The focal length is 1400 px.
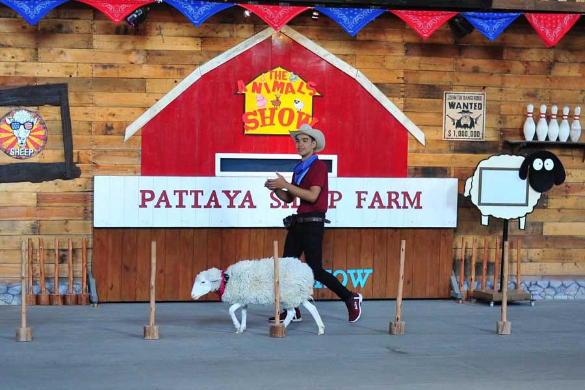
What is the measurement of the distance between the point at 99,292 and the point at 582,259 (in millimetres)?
6096

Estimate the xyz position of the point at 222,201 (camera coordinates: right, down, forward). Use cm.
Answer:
(-79, 8, 1580)

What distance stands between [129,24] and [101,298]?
305 centimetres

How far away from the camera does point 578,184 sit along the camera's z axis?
17.3 m

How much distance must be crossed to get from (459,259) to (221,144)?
3344 mm

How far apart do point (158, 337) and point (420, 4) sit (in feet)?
18.8

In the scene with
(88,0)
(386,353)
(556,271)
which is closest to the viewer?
(386,353)

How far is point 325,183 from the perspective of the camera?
44.1 feet

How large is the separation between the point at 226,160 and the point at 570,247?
4560 millimetres

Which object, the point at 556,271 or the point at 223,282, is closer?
the point at 223,282

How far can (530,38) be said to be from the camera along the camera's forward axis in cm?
1702

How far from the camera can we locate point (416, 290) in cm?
1680

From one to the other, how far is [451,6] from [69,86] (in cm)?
450

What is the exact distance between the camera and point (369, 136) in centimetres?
1645

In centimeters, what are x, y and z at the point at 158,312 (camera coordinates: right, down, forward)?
(-141, 124, 1475)

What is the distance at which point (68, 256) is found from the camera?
49.7ft

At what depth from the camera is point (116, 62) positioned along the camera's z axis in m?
15.5

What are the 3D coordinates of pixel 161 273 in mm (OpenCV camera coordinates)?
(-1476, 883, 15771)

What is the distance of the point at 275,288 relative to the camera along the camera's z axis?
12.3 metres

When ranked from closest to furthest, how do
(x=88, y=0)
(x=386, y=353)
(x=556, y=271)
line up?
1. (x=386, y=353)
2. (x=88, y=0)
3. (x=556, y=271)

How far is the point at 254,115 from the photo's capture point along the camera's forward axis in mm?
15933

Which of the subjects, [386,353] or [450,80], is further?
[450,80]
